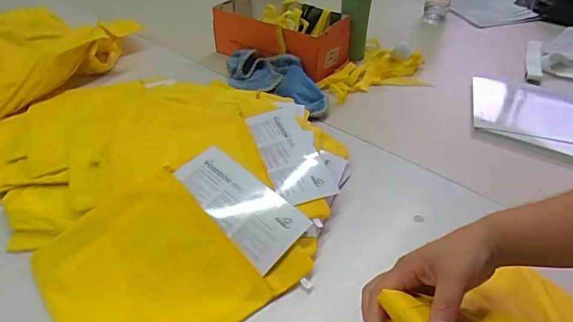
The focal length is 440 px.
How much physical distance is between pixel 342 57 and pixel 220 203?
57.9cm

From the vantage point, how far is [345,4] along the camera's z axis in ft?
3.38

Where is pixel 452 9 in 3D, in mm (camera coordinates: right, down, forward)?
(537, -490, 1429)

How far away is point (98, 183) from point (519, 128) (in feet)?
2.61

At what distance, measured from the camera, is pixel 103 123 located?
76.8 cm

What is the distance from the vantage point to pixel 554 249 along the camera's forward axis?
39.5 cm

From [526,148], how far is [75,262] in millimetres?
803

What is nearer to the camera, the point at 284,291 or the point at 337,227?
the point at 284,291

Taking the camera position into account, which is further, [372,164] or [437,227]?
[372,164]

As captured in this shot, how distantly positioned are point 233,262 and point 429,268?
272 mm

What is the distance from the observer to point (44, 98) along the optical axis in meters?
0.94

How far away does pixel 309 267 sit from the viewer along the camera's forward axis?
58.9cm

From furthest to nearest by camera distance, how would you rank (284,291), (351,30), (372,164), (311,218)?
(351,30) > (372,164) > (311,218) > (284,291)

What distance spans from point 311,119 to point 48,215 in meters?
0.49

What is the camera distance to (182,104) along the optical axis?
80.1 centimetres

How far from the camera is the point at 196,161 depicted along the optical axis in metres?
0.67

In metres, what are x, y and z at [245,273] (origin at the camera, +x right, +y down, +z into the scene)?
(-0.054, 0.147, 0.570)

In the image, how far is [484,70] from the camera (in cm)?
109.9

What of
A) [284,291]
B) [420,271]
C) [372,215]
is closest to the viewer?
[420,271]

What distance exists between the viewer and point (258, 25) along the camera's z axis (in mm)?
975

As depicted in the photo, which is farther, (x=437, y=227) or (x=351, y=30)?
(x=351, y=30)

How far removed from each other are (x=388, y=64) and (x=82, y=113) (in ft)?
2.29

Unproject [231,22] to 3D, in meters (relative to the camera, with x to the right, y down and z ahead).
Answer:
(-0.128, -0.321, 1.015)
